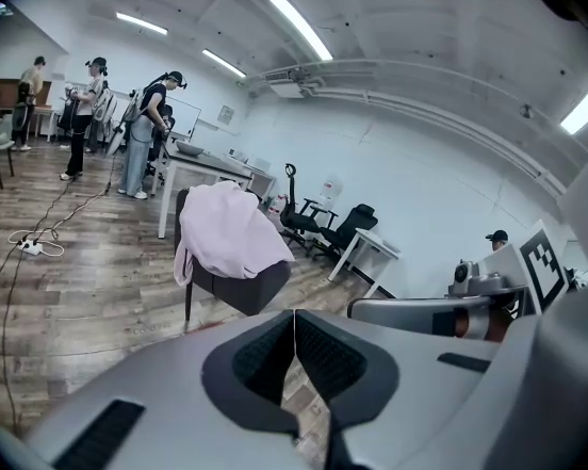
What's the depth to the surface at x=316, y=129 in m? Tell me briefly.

Estimated at 3.09 metres.

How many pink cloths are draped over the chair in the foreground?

Just one

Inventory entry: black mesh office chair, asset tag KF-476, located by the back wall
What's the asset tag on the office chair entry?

It's KF-476

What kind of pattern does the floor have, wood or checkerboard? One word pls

Wood

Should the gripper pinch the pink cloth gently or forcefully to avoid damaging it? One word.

Gently

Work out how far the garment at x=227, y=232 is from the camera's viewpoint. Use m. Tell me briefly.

Roughly 0.28 metres.

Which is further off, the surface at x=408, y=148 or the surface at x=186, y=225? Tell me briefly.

The surface at x=408, y=148, it's more distant.

